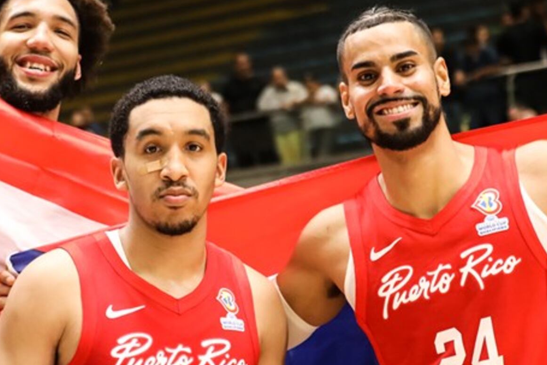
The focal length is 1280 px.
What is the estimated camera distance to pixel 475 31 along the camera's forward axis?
12.9 meters

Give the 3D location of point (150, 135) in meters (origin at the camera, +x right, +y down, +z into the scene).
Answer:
(-0.31, -0.12, 3.22)

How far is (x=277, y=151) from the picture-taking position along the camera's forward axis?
1157cm

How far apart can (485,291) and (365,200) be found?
445 mm

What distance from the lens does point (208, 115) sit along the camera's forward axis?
3.31m

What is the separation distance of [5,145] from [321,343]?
117cm

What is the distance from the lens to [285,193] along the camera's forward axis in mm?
3986

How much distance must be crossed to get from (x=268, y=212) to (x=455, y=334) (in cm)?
89

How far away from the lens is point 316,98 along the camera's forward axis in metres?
11.9

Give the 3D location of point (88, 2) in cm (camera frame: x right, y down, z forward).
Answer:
(-66, -64, 453)

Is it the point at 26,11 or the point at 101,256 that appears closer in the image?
the point at 101,256

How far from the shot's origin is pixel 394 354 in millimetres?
3346

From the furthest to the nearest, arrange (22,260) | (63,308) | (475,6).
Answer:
1. (475,6)
2. (22,260)
3. (63,308)

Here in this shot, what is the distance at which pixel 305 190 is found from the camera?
13.0 ft

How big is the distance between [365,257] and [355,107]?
0.41 metres

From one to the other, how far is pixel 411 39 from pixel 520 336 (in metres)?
0.85

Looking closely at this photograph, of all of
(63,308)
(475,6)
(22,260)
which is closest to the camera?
(63,308)

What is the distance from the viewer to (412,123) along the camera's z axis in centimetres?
340

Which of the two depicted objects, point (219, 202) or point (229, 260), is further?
point (219, 202)

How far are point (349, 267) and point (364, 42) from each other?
613mm

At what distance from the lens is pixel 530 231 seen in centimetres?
335

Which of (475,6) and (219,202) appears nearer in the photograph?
(219,202)

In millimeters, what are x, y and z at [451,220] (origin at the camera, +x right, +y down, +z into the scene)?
(467, 100, 3389)
